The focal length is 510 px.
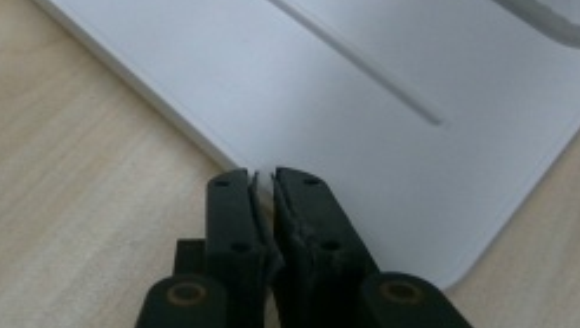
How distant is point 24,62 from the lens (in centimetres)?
12.8

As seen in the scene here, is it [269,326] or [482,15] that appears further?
[482,15]

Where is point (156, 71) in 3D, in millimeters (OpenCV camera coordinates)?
(-32, -22, 120)

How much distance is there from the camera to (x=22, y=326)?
0.335 feet

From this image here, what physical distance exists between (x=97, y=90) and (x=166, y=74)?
0.022 m

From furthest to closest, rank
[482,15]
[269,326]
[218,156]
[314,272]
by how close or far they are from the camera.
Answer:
[482,15], [218,156], [269,326], [314,272]

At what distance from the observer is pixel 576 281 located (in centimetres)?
12.7

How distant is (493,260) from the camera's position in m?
0.126

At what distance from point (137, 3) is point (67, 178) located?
0.155 ft

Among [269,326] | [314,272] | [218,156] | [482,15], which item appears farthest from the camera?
[482,15]

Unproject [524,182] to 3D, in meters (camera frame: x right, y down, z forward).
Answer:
(0.052, 0.004, 0.122)

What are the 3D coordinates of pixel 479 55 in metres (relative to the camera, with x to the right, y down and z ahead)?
(0.045, -0.026, 0.132)

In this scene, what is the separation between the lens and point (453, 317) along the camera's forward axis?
0.065m

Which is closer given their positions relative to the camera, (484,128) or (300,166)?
(300,166)

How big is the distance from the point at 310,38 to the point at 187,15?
0.102 feet

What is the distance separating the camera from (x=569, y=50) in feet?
0.446

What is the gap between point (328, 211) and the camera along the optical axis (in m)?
0.084

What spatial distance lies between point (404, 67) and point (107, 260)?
0.084 meters

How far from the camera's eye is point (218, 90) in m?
0.119

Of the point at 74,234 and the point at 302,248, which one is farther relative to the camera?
the point at 74,234

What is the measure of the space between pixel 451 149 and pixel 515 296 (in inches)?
1.43

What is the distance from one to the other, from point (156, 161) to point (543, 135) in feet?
0.298

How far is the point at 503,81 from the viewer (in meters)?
0.131
